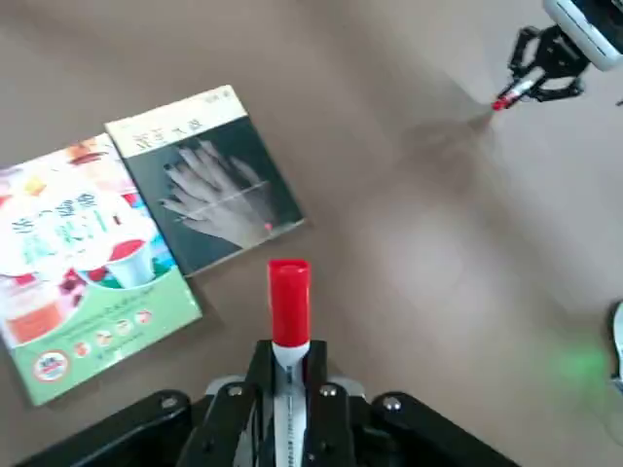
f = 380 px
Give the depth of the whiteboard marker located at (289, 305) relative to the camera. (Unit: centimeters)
13.2 centimeters from the camera.

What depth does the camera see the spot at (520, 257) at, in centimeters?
I'd say 57.3 centimeters.

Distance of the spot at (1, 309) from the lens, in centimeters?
Close to 37.0 centimeters.

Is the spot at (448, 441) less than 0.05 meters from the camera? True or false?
false

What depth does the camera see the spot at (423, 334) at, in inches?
About 19.5 inches from the camera.

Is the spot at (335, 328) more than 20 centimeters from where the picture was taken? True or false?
true

